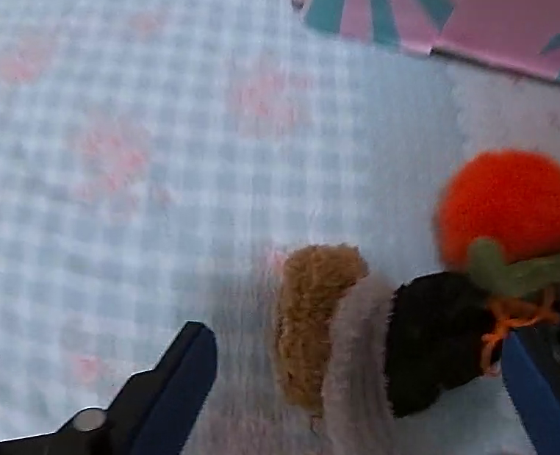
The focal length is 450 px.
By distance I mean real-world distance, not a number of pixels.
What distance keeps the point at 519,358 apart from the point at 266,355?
117mm

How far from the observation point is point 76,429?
3.01 inches

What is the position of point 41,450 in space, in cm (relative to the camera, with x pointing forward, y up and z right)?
(7.3, -4.3, -4.9)

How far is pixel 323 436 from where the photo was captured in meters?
0.18

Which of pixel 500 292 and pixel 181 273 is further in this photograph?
pixel 181 273

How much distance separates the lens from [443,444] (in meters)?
0.18

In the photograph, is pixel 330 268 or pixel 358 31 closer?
pixel 330 268

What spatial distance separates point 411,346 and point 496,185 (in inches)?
3.26

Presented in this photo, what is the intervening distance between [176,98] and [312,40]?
0.299 feet

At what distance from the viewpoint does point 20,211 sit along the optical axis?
20.2cm

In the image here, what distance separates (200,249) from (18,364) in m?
0.10

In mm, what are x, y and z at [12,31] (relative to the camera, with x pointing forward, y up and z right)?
(246, 127, -187)

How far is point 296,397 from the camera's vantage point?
177 millimetres

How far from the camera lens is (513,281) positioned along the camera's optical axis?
166 millimetres

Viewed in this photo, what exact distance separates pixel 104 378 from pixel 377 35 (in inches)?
9.19

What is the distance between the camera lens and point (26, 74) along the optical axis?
9.17 inches

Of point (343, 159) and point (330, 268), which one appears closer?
point (330, 268)

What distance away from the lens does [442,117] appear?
247 millimetres

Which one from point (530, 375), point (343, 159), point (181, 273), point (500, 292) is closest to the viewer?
point (530, 375)

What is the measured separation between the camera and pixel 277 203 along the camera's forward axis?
0.710 ft

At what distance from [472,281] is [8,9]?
1.110 feet

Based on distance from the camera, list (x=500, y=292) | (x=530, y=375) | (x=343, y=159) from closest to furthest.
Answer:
(x=530, y=375) < (x=500, y=292) < (x=343, y=159)

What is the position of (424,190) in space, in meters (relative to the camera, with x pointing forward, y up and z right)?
(0.228, 0.020, 0.075)
